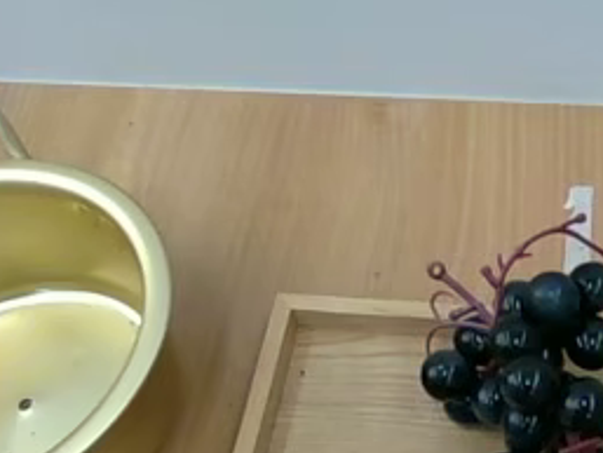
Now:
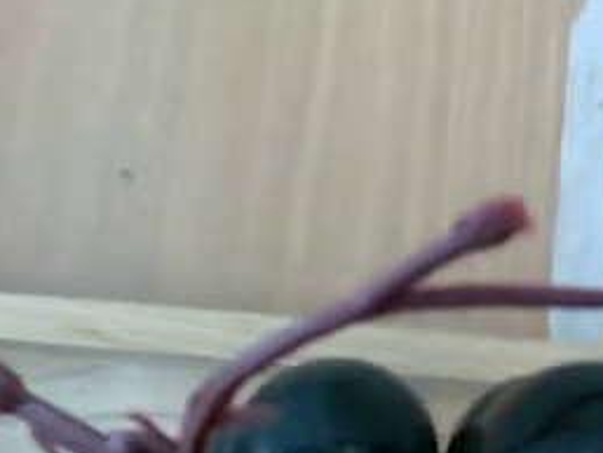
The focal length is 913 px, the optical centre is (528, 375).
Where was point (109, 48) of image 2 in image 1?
[370, 228]
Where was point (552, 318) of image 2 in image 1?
hidden
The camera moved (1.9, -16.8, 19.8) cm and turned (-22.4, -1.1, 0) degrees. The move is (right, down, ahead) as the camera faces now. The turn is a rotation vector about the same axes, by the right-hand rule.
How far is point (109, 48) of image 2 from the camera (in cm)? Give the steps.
In image 1: (370, 228)
Lens distortion: small
With the camera's turn undone = (370, 228) rotated by (22.4, 1.1, 0) degrees = (365, -184)
Disparity in x = 365 - 109 = 256 px
Pixels from centre = 365 - 528 = -163 px
Depth = (focal length · move right - pixels from centre · move ahead) / disparity = (913 · 1.9 - (-163) · 19.8) / 256 = (1734.7 - (-3227.4)) / 256 = 4962.1 / 256 = 19.4 cm
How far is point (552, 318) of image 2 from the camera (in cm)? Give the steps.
In image 1: hidden, so can't triangulate
Estimated depth ≈ 17.8 cm
